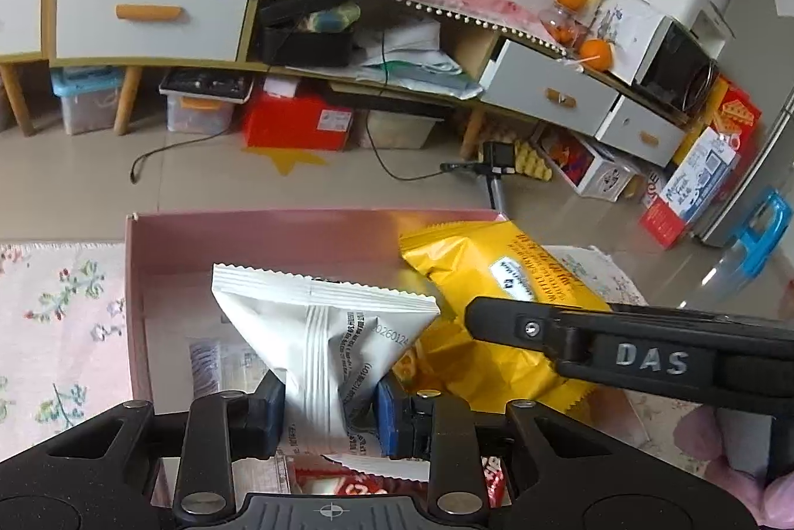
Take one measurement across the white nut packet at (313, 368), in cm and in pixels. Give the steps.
Real size ≈ 5.3 cm
Edges: (301, 452), (327, 282)
Size in pixels = √((327 - 301)² + (452 - 282)²) = 172 px
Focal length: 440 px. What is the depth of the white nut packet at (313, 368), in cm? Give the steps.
Distance = focal length · real size / size in pixels = 440 · 5.3 / 172 = 13.6 cm
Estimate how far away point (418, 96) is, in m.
0.917
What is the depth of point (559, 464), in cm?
6.5
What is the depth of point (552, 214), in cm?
111.7
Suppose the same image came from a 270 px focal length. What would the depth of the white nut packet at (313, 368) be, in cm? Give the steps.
Distance = focal length · real size / size in pixels = 270 · 5.3 / 172 = 8.3 cm
